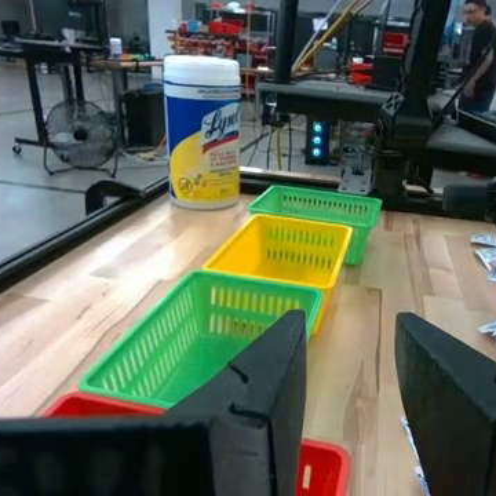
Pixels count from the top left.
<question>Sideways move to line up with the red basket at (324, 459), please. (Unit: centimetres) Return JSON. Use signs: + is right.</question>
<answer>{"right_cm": -0.5}</answer>
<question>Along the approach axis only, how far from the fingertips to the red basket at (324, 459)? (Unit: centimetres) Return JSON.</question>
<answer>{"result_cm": 7.1}</answer>
